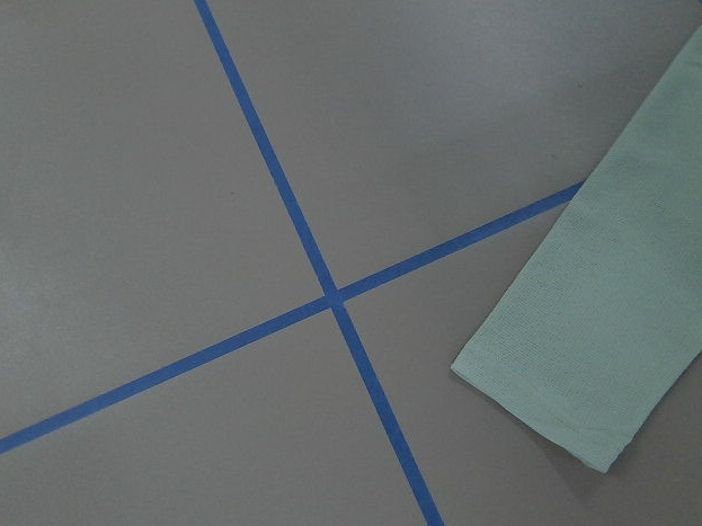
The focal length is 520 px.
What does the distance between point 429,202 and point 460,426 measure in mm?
167

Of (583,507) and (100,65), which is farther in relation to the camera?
(100,65)

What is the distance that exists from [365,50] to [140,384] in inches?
12.82

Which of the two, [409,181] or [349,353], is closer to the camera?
[349,353]

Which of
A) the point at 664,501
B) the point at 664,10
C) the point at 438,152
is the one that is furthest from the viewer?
the point at 664,10

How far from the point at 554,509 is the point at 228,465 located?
0.218 metres

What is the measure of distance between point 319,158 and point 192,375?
0.194 m

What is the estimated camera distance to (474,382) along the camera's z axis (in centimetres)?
36.3

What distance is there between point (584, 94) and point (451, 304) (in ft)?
0.693

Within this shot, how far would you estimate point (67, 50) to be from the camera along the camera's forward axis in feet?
1.529

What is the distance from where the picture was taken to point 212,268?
0.399m

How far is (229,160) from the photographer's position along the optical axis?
1.399 ft

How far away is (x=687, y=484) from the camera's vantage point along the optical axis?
34.0 cm

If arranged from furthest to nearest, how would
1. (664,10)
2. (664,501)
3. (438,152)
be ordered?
(664,10) → (438,152) → (664,501)

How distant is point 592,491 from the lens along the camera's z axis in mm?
341

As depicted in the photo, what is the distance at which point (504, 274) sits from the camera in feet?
1.274

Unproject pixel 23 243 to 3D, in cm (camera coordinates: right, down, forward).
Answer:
(-25.9, -1.5, 41.2)

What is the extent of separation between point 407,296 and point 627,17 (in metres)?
0.314

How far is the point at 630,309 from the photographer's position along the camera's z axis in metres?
0.375

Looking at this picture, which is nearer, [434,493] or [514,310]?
[434,493]

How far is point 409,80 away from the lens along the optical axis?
1.448ft

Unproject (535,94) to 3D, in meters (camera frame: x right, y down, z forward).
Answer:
(0.152, -0.139, 0.432)

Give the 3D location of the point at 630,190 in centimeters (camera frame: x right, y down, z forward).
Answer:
(21.4, -5.5, 40.3)
